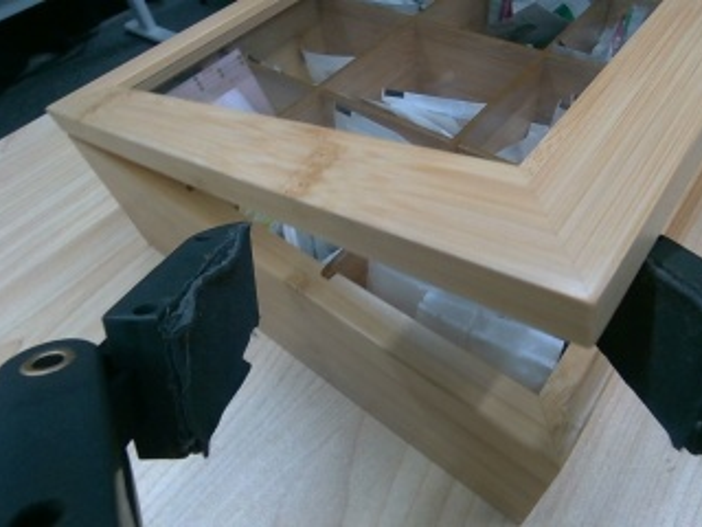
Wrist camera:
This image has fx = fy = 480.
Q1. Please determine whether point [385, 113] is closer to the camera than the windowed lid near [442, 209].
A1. no

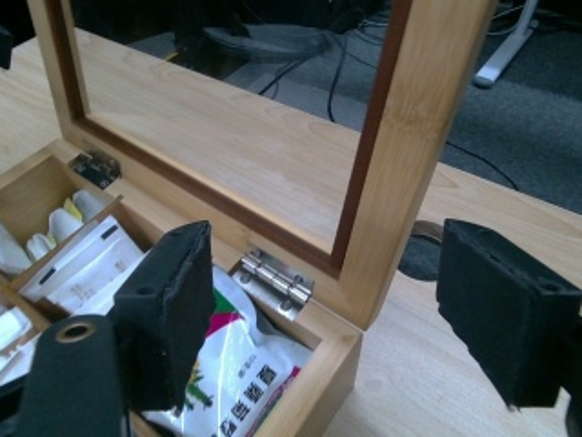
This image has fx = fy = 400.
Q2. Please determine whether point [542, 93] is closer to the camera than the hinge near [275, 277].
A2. no

